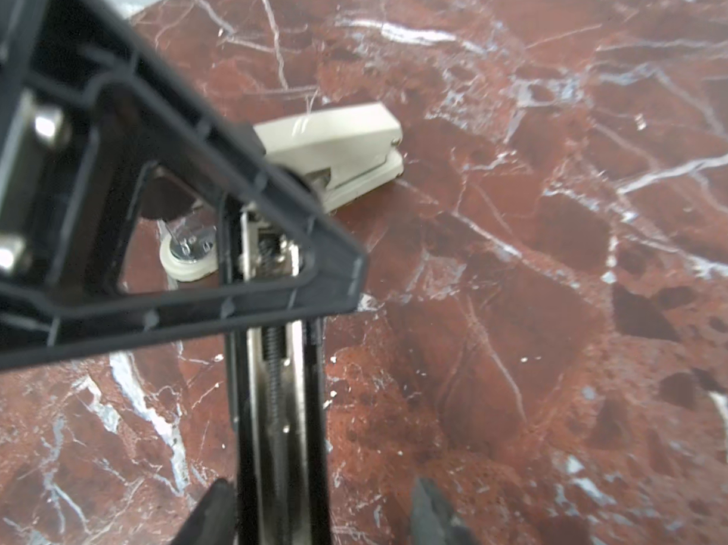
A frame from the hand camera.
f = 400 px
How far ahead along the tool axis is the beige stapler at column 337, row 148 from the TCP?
15.8 cm.

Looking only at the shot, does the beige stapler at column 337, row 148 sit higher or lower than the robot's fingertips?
Higher.

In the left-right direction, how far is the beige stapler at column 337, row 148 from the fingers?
Right 1.3 cm.

